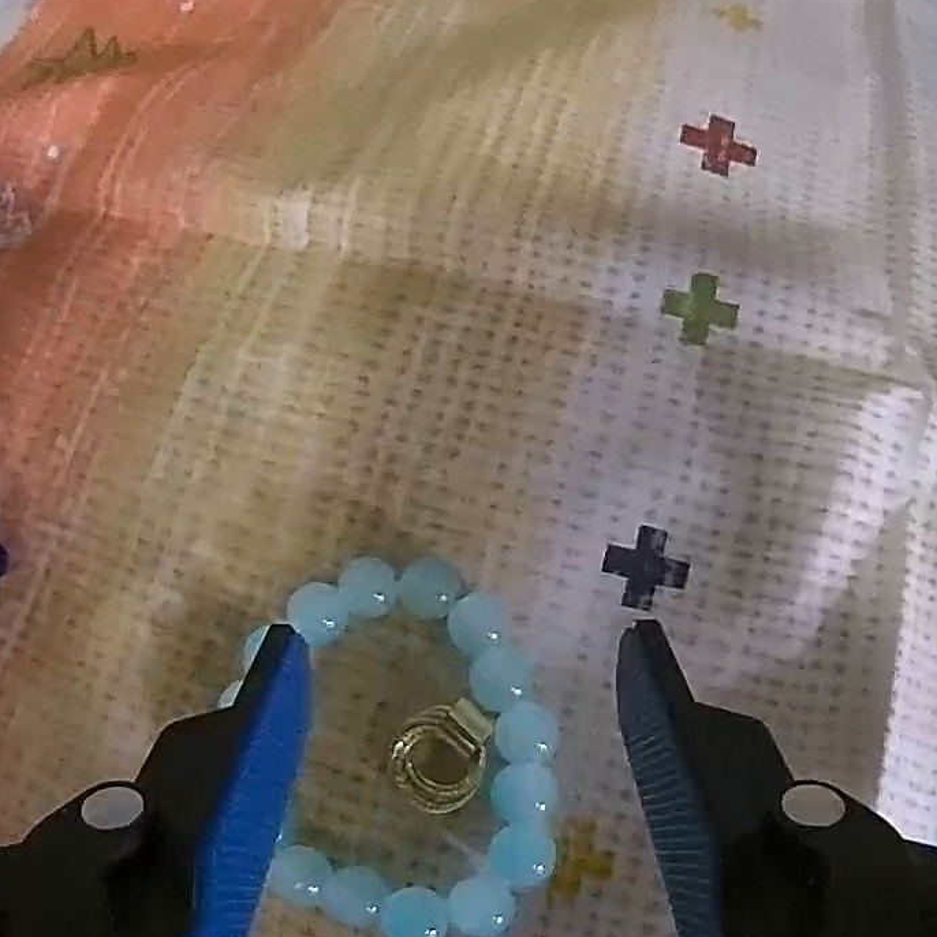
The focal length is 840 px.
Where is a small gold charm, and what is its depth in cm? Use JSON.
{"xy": [437, 760], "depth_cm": 14.1}
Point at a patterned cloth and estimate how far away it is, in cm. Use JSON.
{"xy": [292, 137], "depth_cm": 19.8}
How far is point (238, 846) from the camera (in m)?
0.08
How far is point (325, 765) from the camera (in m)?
0.14
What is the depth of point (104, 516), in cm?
16.1
